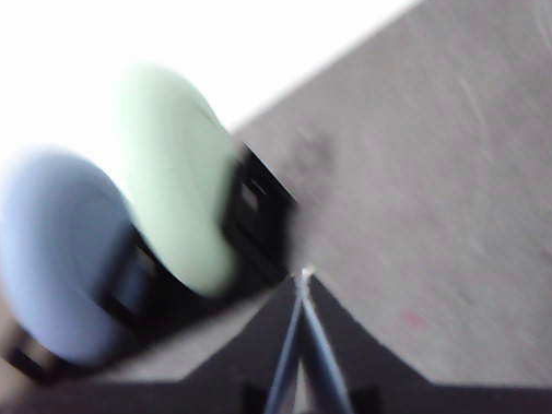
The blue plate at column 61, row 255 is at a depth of 44.3 centimetres.
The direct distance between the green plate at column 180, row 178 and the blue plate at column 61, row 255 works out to 15.2 centimetres.
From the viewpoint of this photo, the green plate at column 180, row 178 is 36.6 centimetres away.
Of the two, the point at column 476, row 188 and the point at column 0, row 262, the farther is the point at column 0, row 262.
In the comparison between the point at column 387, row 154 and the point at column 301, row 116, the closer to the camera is the point at column 387, row 154.
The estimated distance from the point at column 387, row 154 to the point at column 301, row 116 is 21.5 centimetres.
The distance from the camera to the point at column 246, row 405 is 6.1 centimetres.
